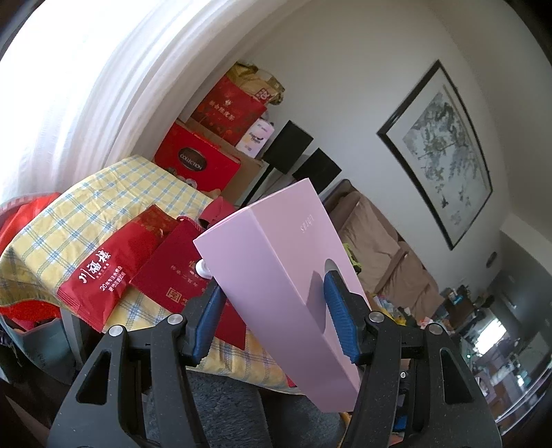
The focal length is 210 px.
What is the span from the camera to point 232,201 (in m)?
0.895

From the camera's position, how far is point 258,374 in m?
0.211

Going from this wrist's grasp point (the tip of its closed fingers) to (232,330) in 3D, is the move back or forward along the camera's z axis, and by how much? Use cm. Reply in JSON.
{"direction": "forward", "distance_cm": 8.3}

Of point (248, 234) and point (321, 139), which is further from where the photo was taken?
point (321, 139)

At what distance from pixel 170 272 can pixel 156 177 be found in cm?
27.9

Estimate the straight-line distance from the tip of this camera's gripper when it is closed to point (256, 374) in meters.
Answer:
0.169

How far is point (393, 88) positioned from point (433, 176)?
0.783m

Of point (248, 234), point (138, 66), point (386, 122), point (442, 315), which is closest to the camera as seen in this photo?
point (248, 234)

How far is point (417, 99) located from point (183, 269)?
170.6 centimetres

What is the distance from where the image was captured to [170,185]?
423 millimetres

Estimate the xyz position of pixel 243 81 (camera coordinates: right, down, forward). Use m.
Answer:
(-0.117, -0.543, 0.687)

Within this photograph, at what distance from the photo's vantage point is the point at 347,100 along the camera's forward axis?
1086mm

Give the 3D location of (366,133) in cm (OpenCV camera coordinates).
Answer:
(58.9, -56.8, 118.7)

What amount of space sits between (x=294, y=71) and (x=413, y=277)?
1735 millimetres

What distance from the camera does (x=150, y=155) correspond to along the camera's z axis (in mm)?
532

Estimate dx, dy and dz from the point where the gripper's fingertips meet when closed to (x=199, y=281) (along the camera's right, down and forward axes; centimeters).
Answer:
(-9.2, 3.8, 11.8)

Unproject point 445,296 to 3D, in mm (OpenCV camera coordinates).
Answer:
(2338, 998, 2068)

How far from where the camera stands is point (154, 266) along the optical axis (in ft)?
0.680

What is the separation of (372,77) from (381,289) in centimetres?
148.4

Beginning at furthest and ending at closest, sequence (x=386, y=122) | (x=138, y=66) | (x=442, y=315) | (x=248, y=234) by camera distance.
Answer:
(x=442, y=315), (x=386, y=122), (x=138, y=66), (x=248, y=234)

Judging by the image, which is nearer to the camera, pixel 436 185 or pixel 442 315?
pixel 436 185

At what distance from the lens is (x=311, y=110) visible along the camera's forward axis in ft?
3.617

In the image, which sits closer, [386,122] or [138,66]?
[138,66]

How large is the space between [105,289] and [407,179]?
5.635ft

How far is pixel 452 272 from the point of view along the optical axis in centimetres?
197.1

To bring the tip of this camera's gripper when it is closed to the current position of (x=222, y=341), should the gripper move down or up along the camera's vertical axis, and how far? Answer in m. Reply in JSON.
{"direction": "down", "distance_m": 0.104}

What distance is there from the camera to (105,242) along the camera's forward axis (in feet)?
0.647
